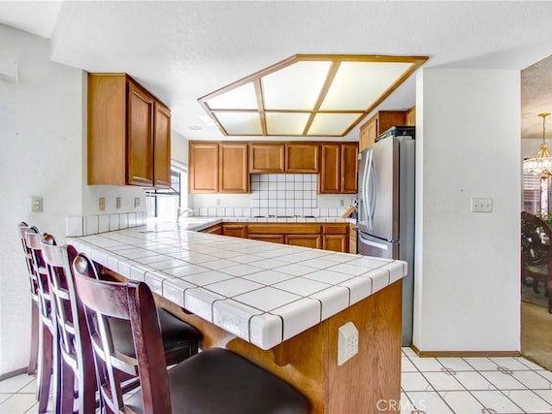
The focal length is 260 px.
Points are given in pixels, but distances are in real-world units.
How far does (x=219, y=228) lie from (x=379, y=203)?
2242 millimetres

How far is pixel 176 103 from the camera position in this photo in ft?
8.15

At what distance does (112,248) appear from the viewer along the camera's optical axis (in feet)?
4.53

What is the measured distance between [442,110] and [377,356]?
1806mm

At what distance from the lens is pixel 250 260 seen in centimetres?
110

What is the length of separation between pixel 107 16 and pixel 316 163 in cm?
307

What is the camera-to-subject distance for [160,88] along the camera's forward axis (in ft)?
7.08

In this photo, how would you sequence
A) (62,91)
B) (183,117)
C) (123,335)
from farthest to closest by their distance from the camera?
(183,117), (62,91), (123,335)

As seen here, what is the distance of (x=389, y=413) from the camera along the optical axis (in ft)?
3.10

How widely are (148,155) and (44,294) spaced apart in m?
1.36

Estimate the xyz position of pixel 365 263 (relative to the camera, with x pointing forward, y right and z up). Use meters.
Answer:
(1.02, 0.35, -0.22)

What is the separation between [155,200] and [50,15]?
221cm

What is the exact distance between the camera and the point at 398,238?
1979 millimetres

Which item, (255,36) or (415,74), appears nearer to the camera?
(255,36)

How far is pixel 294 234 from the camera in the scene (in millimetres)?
3799

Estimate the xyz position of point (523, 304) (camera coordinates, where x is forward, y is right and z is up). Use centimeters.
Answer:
(279, 269, -106)

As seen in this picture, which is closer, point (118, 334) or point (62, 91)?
point (118, 334)

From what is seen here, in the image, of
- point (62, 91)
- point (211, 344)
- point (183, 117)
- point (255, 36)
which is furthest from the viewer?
point (183, 117)

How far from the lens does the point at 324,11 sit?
127cm

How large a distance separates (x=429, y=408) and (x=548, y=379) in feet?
3.02

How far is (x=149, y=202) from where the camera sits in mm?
3411

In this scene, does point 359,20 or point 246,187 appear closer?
point 359,20

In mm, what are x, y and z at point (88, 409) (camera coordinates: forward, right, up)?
(832, -580, -629)
